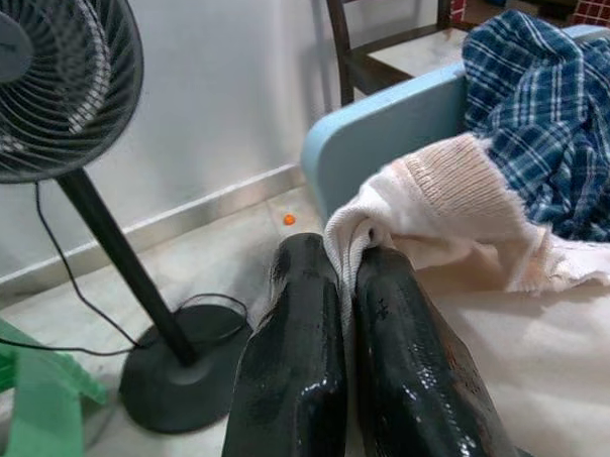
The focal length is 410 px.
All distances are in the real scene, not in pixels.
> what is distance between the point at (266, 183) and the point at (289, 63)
I'd say 33.5 centimeters.
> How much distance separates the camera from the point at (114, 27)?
Approximately 41.3 centimeters.
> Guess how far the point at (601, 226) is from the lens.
I'd say 25.4 centimeters.
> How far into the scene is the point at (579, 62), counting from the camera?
I'd say 28.4 centimeters.
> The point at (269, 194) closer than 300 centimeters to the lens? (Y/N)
Y
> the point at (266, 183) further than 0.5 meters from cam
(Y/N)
Y
